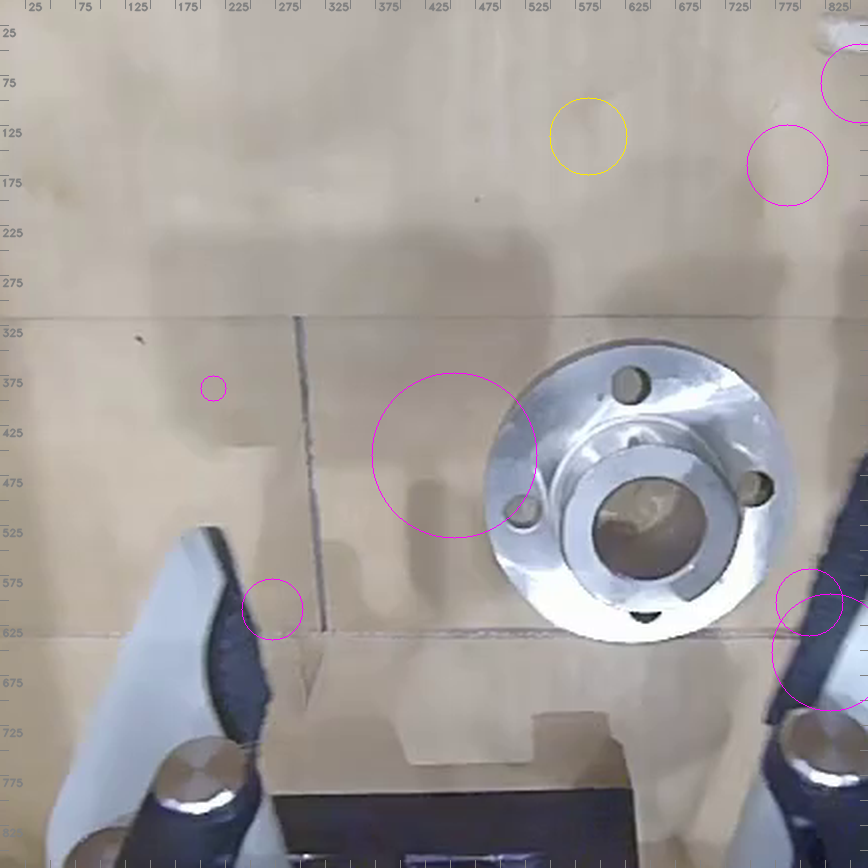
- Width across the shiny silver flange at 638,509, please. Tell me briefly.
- The shiny silver flange at 638,509 is roughly 5.7 cm across.
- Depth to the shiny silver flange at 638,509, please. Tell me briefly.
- The distance from the camera to the shiny silver flange at 638,509 is 18.1 cm.
